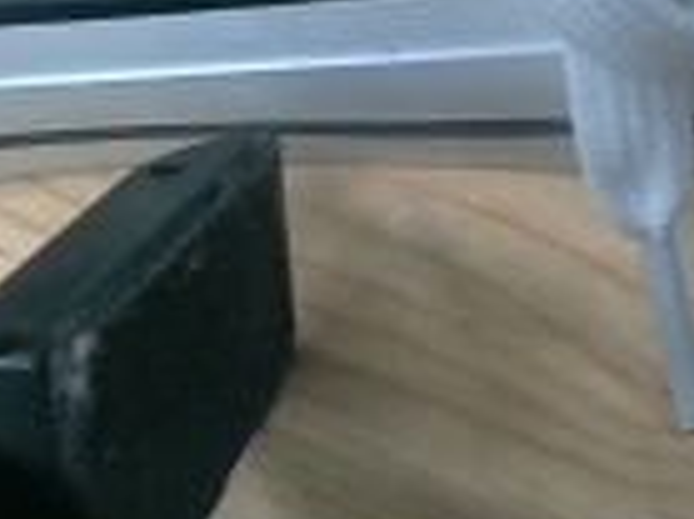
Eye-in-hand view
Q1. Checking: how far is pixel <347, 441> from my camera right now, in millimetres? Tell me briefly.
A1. Along the camera's viewing axis, pixel <347, 441> is 104 millimetres out.

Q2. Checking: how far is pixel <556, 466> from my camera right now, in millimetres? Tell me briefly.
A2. Along the camera's viewing axis, pixel <556, 466> is 99 millimetres out.

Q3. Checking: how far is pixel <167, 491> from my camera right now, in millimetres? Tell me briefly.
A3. Along the camera's viewing axis, pixel <167, 491> is 76 millimetres out.

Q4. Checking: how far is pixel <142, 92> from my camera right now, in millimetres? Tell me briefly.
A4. Along the camera's viewing axis, pixel <142, 92> is 96 millimetres out.

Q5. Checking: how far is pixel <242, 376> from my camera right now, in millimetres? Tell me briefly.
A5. Along the camera's viewing axis, pixel <242, 376> is 85 millimetres out.

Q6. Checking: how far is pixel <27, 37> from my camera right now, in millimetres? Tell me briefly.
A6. Along the camera's viewing axis, pixel <27, 37> is 92 millimetres out.

